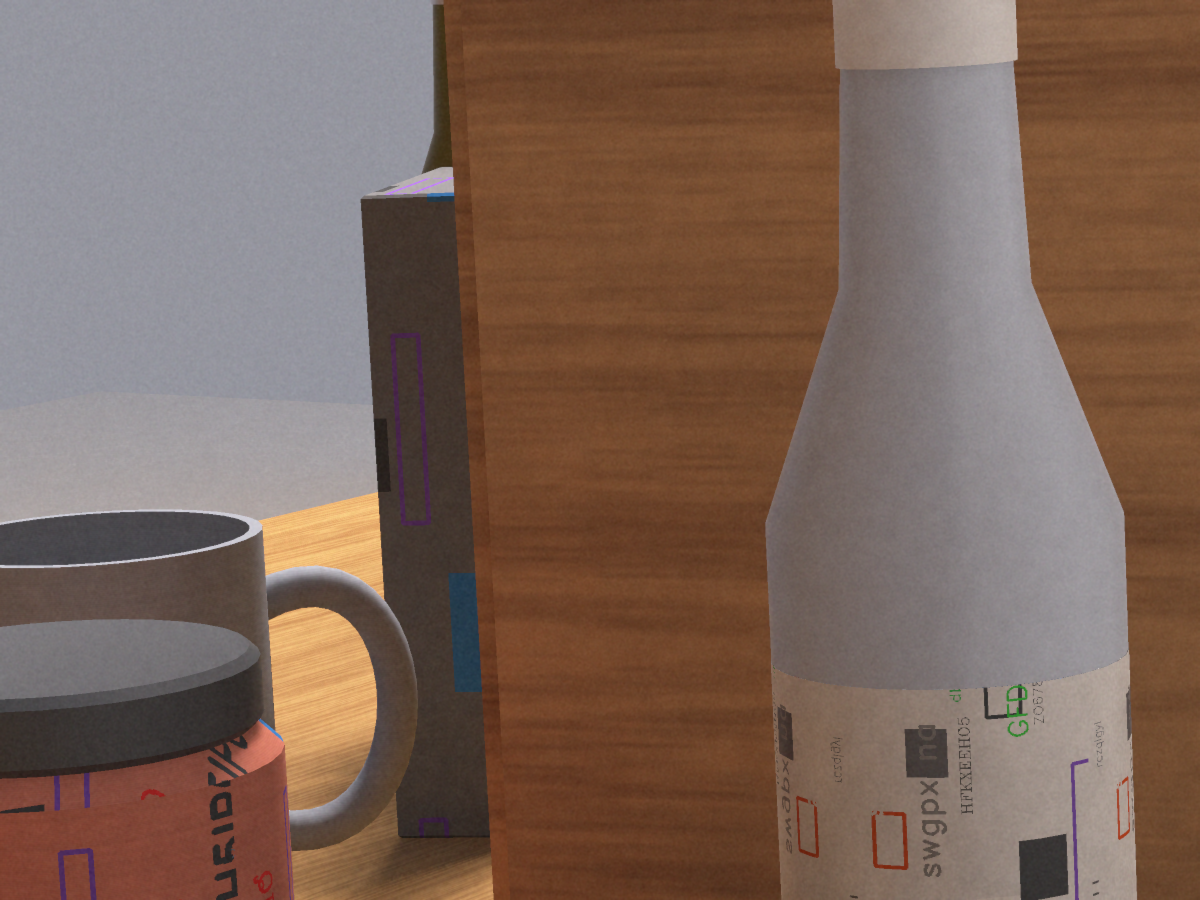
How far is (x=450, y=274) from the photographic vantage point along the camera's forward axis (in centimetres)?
100.5

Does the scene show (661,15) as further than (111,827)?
Yes

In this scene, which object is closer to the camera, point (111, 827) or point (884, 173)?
point (884, 173)

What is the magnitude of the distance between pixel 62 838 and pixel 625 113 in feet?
0.621

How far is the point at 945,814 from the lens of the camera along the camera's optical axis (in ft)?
2.076

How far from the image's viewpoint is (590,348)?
0.800 m

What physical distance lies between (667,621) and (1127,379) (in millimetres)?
110

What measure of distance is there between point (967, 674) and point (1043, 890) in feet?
0.127

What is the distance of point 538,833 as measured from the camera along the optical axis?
0.821 m

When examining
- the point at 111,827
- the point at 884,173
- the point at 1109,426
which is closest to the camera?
the point at 884,173

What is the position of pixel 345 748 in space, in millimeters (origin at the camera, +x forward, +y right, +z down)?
(1143, -74, 87)

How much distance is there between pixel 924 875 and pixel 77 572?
0.303m

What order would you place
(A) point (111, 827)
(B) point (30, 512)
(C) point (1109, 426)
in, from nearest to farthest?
(A) point (111, 827), (C) point (1109, 426), (B) point (30, 512)

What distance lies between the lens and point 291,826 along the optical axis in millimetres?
940

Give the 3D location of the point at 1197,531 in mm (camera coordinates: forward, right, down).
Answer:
(761, 116, 16)

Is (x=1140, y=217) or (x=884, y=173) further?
(x=1140, y=217)

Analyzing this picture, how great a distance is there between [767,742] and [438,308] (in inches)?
9.48

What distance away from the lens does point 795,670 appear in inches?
25.42

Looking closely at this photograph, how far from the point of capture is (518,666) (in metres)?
0.817

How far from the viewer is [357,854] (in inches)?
40.00

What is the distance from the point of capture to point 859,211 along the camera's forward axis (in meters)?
0.640

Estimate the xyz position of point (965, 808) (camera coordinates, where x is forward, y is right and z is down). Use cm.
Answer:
(63.2, 5.9, 5.8)

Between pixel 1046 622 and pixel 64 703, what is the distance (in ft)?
0.621
